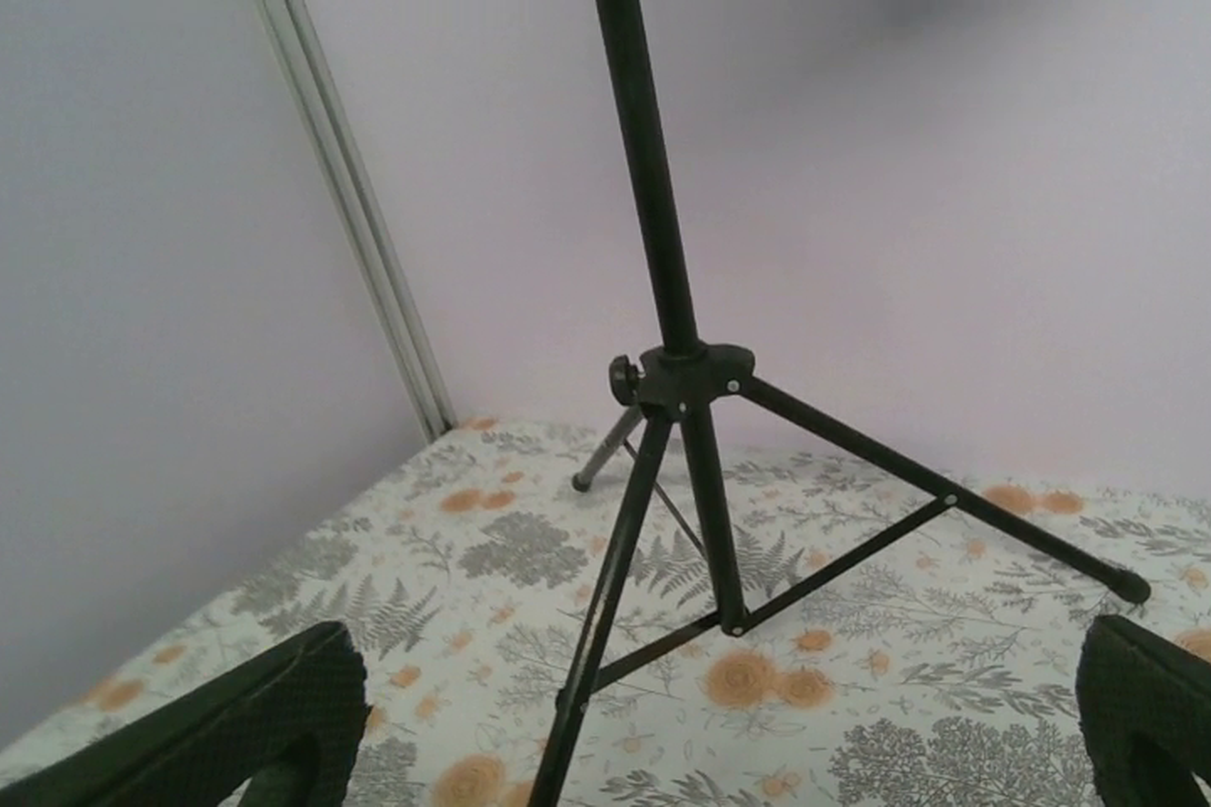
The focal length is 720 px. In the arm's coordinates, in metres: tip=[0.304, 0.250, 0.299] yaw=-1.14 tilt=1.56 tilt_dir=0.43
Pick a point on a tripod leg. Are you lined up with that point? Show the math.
Tripod leg: pixel (1126, 584)
Going straight down, the gripper lands: below the picture
Gap right in the picture ≈ 0.214 m
Gap up in the picture ≈ 0.295 m
Picture right, in the arm's axes = (cos(yaw), sin(yaw)) = (cos(-1.14), sin(-1.14)) = (0.418, -0.909)
Picture up, in the arm's axes = (-sin(yaw), cos(yaw)) = (0.909, 0.418)
Move = gap right × picture right + gap up × picture up = 0.214 × (0.418, -0.909) + 0.295 × (0.909, 0.418) = (0.358, -0.071) m
Target = tip + move = (0.304, 0.250) + (0.358, -0.071) = (0.662, 0.179) m
Distance to move = √(0.358² + (-0.071)²) = 0.365 m
Lined up (within 0.02 m)? 0.365 ≥ 0.02, so no
